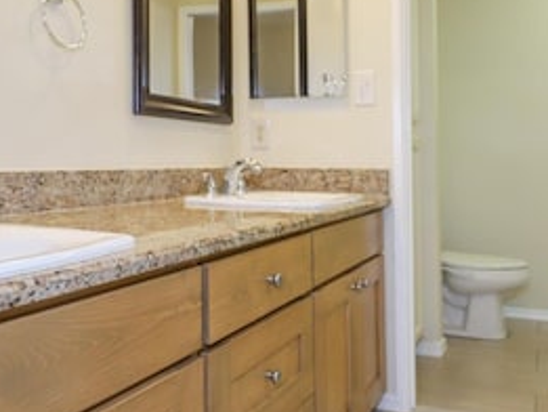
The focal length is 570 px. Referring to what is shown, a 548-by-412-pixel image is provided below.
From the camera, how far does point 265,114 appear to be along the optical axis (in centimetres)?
226

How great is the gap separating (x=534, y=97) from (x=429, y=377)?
170 cm

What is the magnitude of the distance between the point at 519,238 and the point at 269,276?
2496 mm

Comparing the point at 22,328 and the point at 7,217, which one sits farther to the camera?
the point at 7,217

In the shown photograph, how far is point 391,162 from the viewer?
6.81ft

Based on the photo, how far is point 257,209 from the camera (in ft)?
5.06

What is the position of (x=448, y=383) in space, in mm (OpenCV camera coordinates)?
(712, 712, 2390)

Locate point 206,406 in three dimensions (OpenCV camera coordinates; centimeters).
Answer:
(-11, 34, 101)

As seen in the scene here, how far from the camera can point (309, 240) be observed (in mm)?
1416

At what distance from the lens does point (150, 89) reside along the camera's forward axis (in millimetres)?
1748

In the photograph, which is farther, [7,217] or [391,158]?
[391,158]

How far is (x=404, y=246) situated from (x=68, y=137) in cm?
122

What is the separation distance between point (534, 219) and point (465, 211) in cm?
38

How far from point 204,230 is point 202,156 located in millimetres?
1023

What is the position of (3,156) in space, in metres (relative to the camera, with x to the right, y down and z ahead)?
(-0.60, -0.11, 1.29)

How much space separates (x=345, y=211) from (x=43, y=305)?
1.05 m

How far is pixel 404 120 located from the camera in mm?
2048

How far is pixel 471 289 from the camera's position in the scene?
9.37 feet

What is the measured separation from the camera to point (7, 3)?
1280mm

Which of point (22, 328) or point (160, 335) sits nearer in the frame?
point (22, 328)

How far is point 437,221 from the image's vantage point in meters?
2.73

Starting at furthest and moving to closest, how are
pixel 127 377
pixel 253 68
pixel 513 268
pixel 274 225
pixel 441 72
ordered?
1. pixel 441 72
2. pixel 513 268
3. pixel 253 68
4. pixel 274 225
5. pixel 127 377

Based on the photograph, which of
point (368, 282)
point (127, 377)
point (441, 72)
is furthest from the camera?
point (441, 72)
